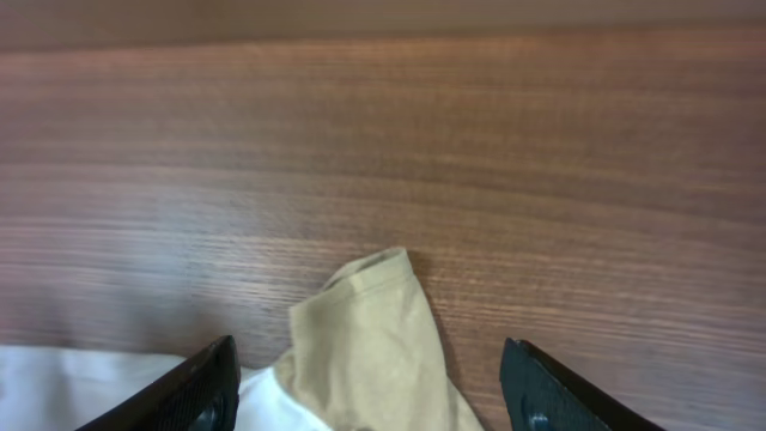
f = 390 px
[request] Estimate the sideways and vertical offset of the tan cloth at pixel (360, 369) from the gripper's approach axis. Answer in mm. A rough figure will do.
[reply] left by 10, down by 86
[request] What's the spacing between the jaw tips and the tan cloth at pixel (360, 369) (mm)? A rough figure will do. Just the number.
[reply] 116
